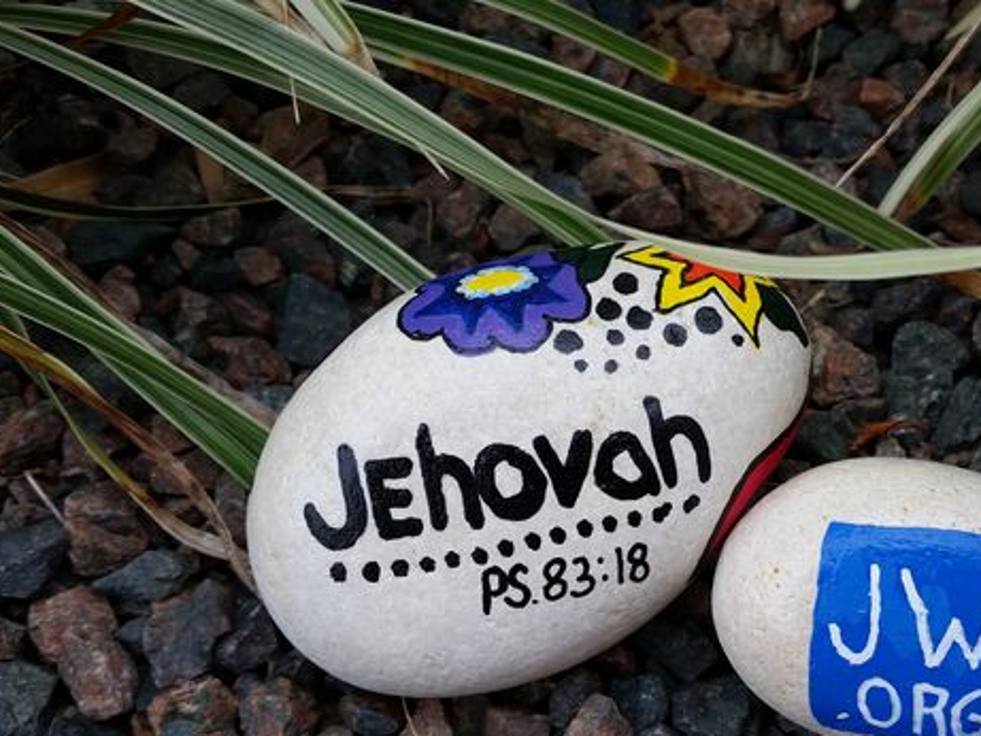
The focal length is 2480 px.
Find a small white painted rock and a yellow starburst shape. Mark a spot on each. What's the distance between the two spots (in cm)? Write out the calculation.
Small white painted rock: at (520, 464), depth ~ 41.9 cm
Yellow starburst shape: at (703, 286), depth ~ 43.5 cm
Offset across the image ~ 4.4 cm
Depth offset = 43.5 - 41.9 = 1.6 cm
Distance = sqrt(offset across the image**2 + depth offset**2) = sqrt(4.4**2 + 1.6**2) = 4.7 cm
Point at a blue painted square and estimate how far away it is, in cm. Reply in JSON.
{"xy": [922, 634], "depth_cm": 40.7}
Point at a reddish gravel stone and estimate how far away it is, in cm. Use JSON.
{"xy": [86, 651], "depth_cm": 44.6}
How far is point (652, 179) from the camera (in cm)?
51.0
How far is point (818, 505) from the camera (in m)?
0.417
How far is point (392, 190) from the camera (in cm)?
51.3
